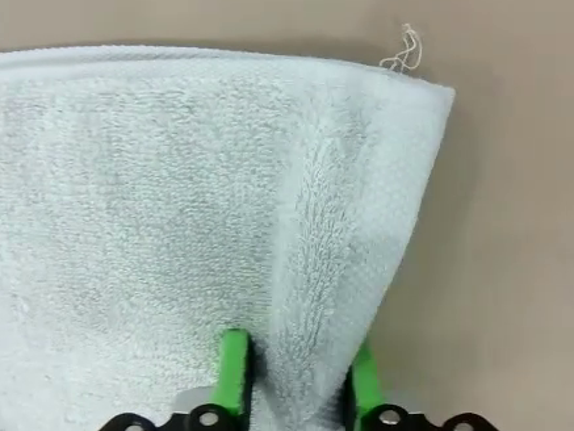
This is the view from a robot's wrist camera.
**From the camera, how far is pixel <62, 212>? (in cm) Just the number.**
13.5

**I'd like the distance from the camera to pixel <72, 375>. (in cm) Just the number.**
15.1

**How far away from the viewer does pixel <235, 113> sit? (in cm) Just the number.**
11.3

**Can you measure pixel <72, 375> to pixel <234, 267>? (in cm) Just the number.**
7.9

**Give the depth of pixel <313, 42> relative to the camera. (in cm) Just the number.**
11.6

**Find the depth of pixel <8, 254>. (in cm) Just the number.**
14.8

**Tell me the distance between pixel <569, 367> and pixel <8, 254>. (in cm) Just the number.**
20.6

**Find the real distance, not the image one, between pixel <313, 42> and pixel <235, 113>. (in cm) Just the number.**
2.7

